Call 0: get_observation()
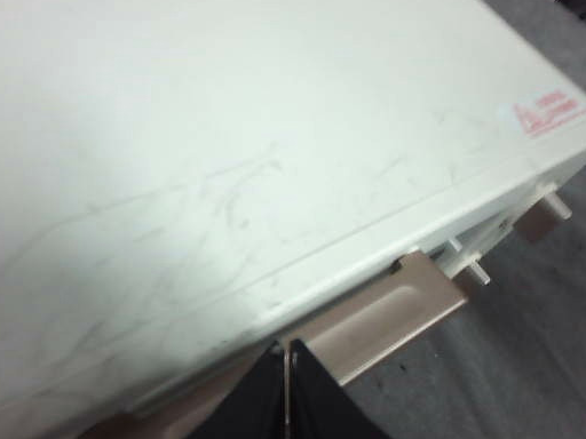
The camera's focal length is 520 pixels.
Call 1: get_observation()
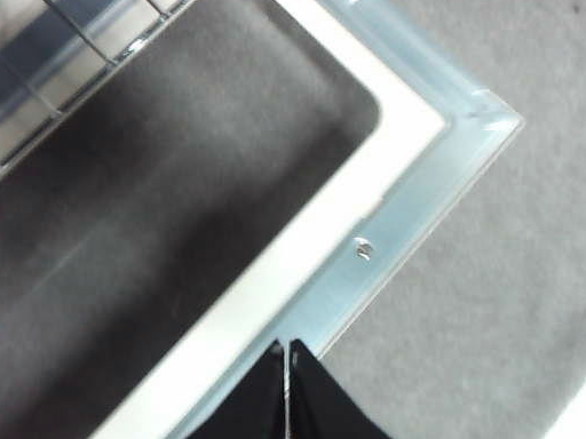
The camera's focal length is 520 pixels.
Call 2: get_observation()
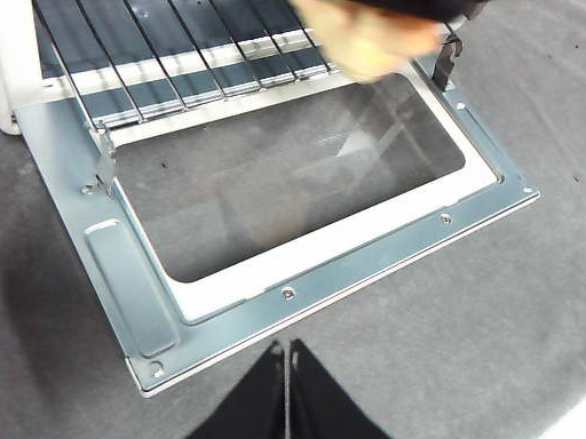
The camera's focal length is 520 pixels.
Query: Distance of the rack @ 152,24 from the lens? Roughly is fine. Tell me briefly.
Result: The depth is 351 mm.
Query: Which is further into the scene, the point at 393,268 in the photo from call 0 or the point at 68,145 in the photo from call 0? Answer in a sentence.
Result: It would be the point at 393,268 in the photo from call 0.
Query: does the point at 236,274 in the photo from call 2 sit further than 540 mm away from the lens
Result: No.
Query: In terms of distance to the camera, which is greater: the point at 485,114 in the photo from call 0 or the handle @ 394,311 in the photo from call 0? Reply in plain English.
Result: The point at 485,114 in the photo from call 0, by depth.
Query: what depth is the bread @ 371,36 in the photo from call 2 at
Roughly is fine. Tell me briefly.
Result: Roughly 244 mm.
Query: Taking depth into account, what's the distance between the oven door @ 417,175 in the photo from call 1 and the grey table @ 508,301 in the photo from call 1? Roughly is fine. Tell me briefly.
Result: Roughly 95 mm.
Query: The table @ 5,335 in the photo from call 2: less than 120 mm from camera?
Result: No.
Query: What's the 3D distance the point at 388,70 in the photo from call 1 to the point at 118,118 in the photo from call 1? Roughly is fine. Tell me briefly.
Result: 124 mm or so.
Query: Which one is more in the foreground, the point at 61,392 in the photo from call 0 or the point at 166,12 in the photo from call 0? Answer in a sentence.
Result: The point at 61,392 in the photo from call 0 is the nearer one.
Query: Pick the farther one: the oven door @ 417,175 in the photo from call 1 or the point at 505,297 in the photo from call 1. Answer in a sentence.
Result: The point at 505,297 in the photo from call 1 is deeper.
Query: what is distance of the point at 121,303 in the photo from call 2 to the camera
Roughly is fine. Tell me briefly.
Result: About 239 mm.
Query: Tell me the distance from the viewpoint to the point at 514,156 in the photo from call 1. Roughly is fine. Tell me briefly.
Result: Somewhere near 275 mm.
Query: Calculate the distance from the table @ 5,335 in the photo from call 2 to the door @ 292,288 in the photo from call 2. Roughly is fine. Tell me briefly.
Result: Looks like 145 mm.
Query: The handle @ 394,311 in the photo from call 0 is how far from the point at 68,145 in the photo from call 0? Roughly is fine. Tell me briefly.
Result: Straight line: 122 mm.
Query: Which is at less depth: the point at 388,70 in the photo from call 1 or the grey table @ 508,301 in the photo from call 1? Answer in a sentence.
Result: It looks like the point at 388,70 in the photo from call 1 is nearer.
